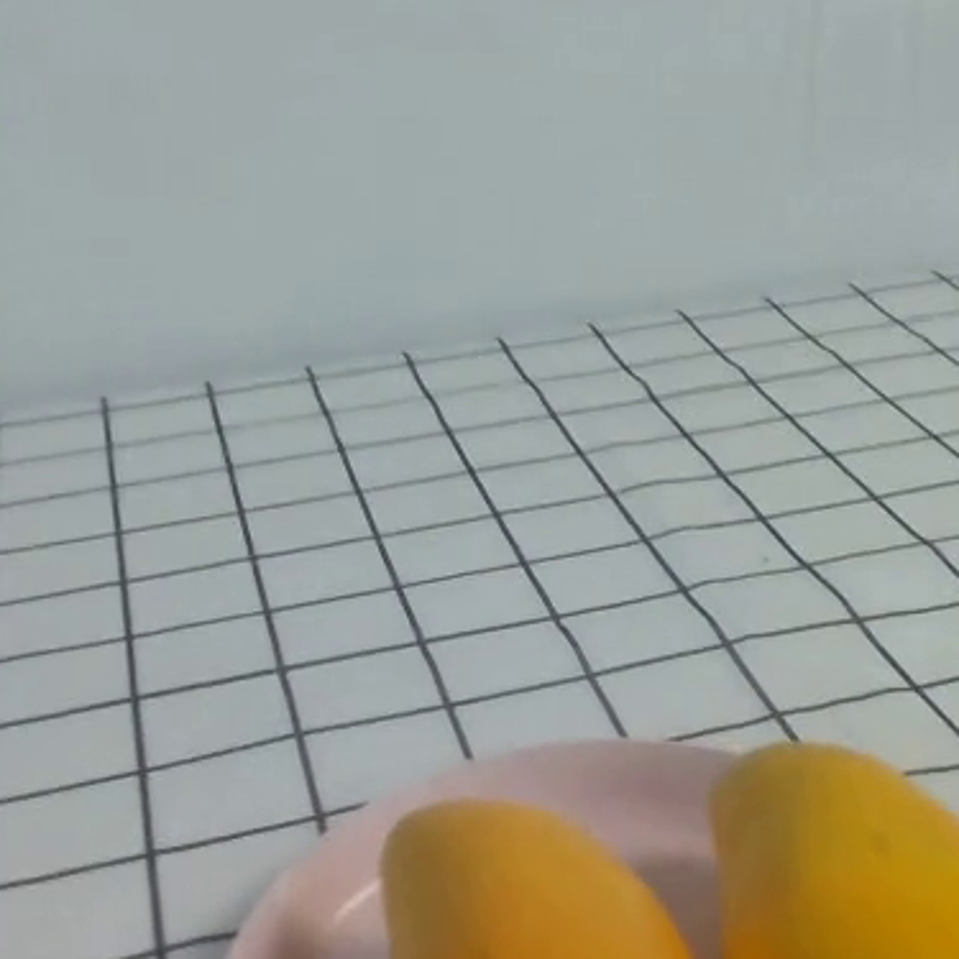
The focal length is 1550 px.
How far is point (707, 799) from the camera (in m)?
0.435
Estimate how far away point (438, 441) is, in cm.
67.7
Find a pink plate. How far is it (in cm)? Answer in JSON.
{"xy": [310, 952], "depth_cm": 39.6}
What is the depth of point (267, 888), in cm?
42.9
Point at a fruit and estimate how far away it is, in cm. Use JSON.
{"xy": [515, 919], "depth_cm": 32.9}
